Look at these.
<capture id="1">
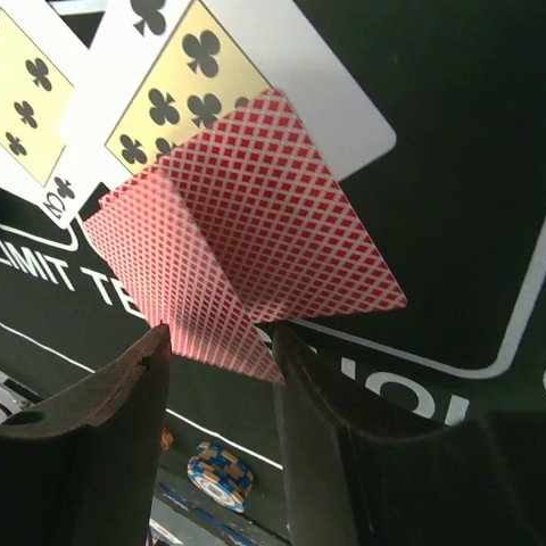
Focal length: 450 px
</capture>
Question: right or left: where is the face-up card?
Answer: left

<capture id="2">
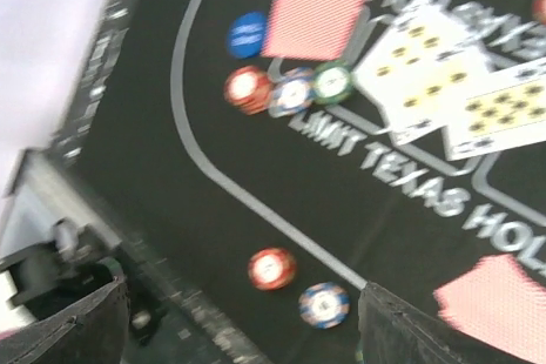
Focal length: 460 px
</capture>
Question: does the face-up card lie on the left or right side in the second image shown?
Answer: right

